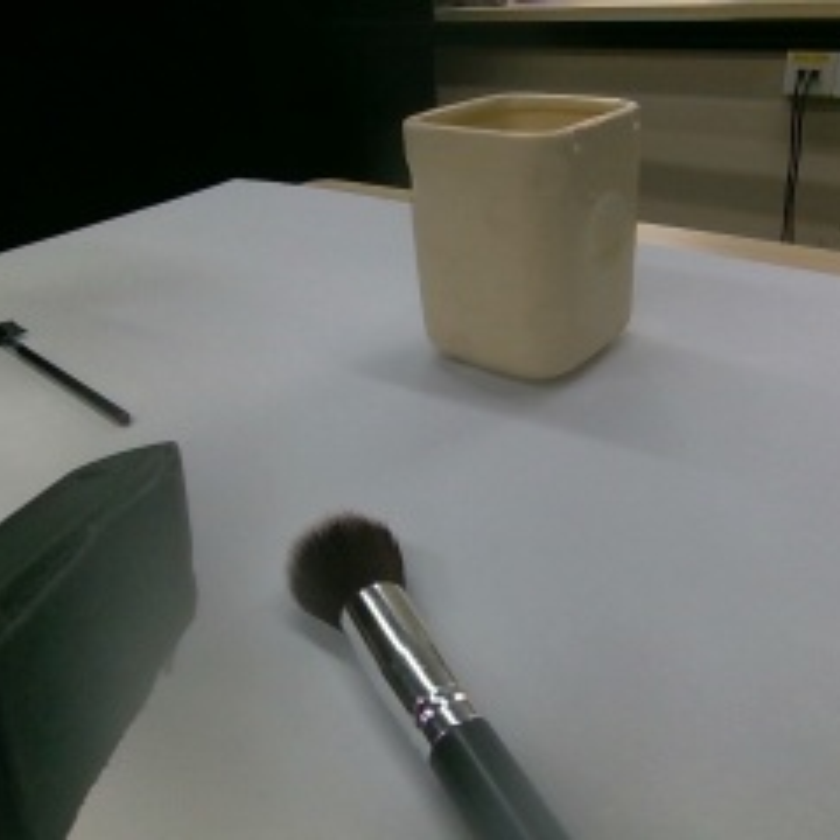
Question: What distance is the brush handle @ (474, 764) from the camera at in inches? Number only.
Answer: 6.5

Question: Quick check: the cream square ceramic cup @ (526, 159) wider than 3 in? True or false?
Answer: true

